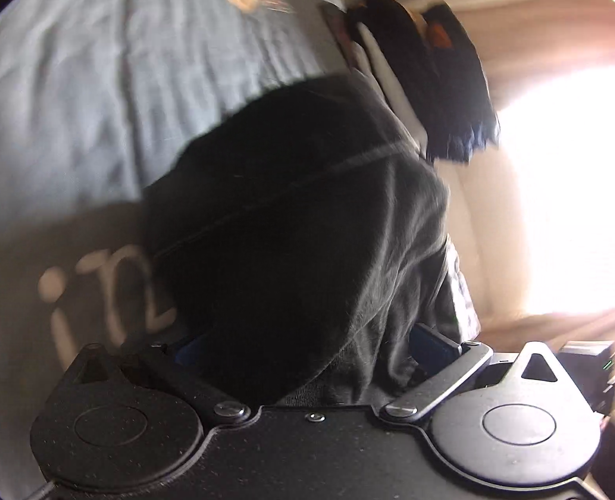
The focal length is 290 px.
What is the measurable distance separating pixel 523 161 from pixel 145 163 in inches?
60.26

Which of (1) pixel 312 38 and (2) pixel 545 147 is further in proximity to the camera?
(2) pixel 545 147

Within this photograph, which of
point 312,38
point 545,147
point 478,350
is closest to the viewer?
point 478,350

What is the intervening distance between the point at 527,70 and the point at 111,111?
1561 millimetres

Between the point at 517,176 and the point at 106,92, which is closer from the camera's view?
the point at 106,92

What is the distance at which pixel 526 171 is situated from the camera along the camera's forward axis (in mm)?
1096

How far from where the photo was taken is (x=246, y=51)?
196mm

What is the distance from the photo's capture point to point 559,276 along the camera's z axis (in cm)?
112.0

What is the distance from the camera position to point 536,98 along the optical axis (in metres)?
0.91

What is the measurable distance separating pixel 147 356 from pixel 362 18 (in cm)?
67.9

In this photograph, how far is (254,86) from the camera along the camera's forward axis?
0.637 ft

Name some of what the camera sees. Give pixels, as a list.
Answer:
- dark garment (308, 231)

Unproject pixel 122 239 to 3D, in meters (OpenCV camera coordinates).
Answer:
(-0.074, -0.004, 0.100)

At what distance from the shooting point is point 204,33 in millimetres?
159

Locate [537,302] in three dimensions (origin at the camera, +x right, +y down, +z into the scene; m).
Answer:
(1.260, 0.287, 1.224)

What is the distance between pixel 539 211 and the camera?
1114 millimetres

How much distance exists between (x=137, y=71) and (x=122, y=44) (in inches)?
0.89

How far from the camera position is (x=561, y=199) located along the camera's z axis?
1.02 meters
